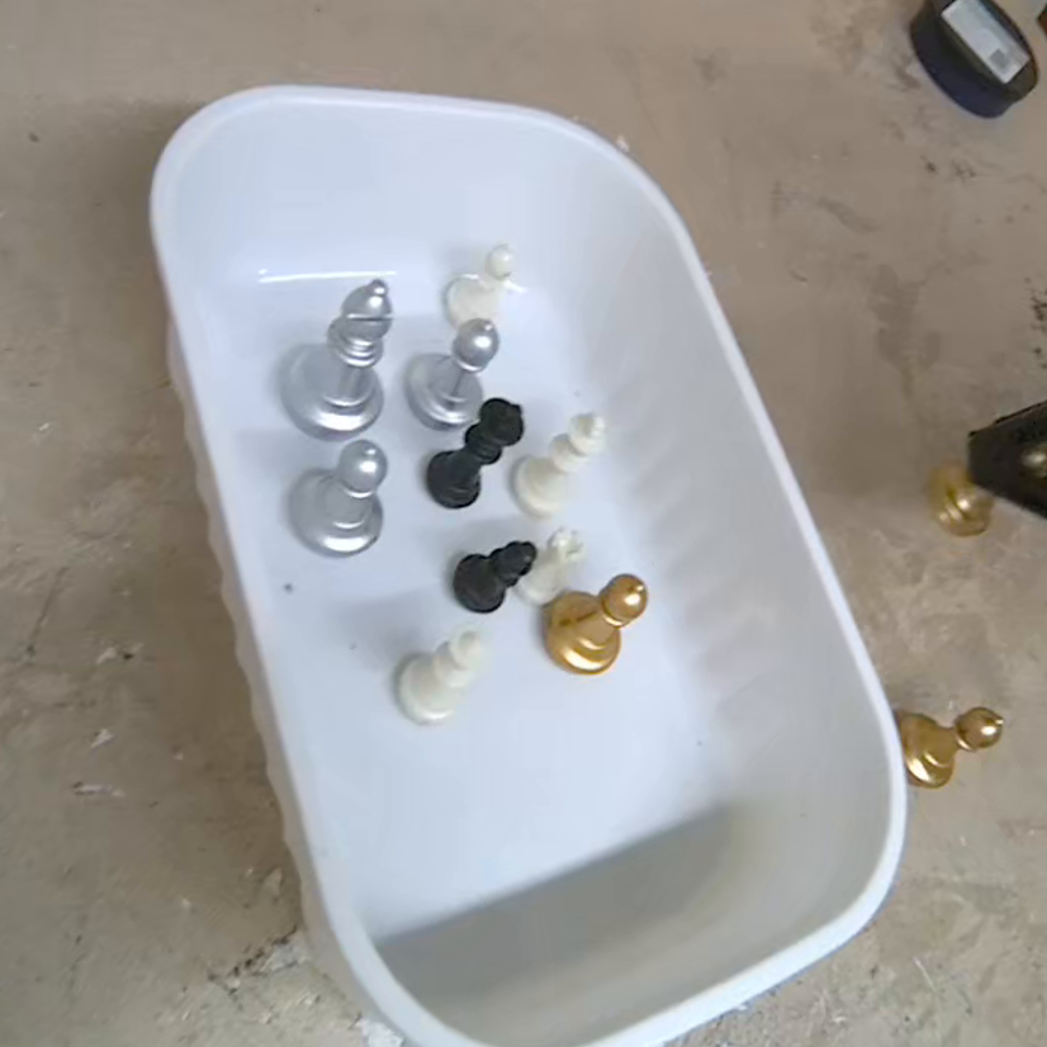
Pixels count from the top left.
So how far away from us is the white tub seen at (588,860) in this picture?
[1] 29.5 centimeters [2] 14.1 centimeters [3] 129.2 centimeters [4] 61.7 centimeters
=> 1
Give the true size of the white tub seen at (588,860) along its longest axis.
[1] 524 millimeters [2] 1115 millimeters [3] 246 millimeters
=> 3
